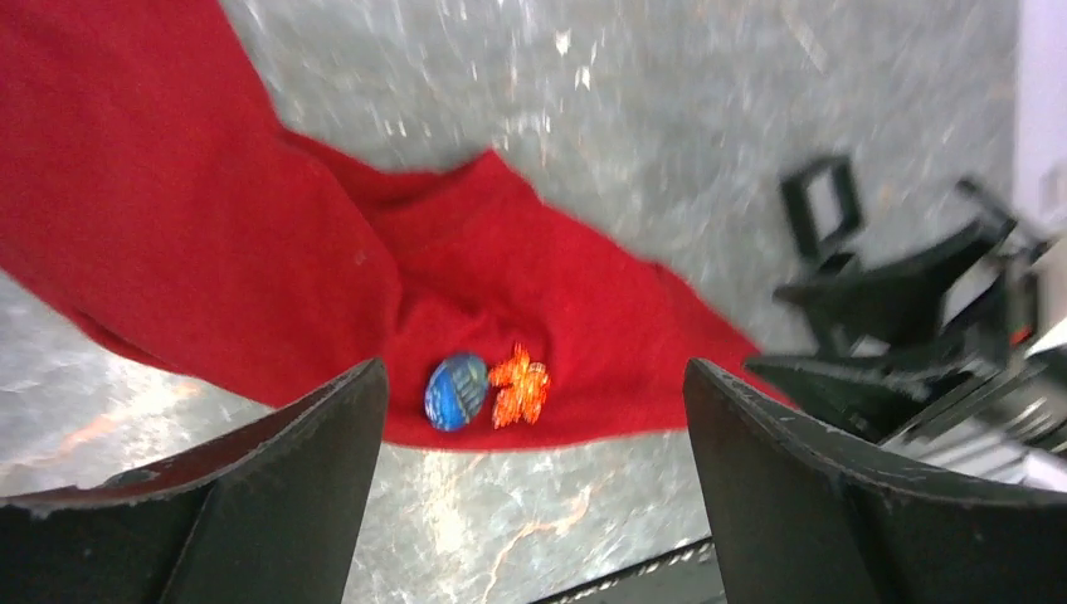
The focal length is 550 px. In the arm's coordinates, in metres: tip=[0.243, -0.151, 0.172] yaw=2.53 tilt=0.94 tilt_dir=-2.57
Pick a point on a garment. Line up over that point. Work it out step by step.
Garment: at (189, 227)
Where the gripper would land: (405, 331)
Error right in the picture ≈ -0.094 m
Error up in the picture ≈ 0.049 m
Picture right, in the arm's axes = (cos(yaw), sin(yaw)) = (cos(2.53), sin(2.53)) = (-0.819, 0.574)
Picture up, in the arm's axes = (-sin(yaw), cos(yaw)) = (-0.574, -0.819)
Move = error right × picture right + error up × picture up = -0.094 × (-0.819, 0.574) + 0.049 × (-0.574, -0.819) = (0.049, -0.094) m
New position = tip + move = (0.243, -0.151) + (0.049, -0.094) = (0.292, -0.245) m
Length of the move = √(0.049² + (-0.094)²) = 0.106 m
Lined up before the move (within 0.02 m)? 0.106 ≥ 0.02, so no
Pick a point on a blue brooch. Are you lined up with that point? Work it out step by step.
Blue brooch: at (456, 393)
Where the gripper would land: (405, 331)
Error right in the picture ≈ 0.026 m
Error up in the picture ≈ -0.034 m
Picture right, in the arm's axes = (cos(yaw), sin(yaw)) = (cos(2.53), sin(2.53)) = (-0.819, 0.574)
Picture up, in the arm's axes = (-sin(yaw), cos(yaw)) = (-0.574, -0.819)
Move = error right × picture right + error up × picture up = 0.026 × (-0.819, 0.574) + (-0.034) × (-0.574, -0.819) = (-0.002, 0.043) m
New position = tip + move = (0.243, -0.151) + (-0.002, 0.043) = (0.241, -0.108) m
Length of the move = √((-0.002)² + 0.043²) = 0.043 m
Lined up (within 0.02 m)? 0.043 ≥ 0.02, so no
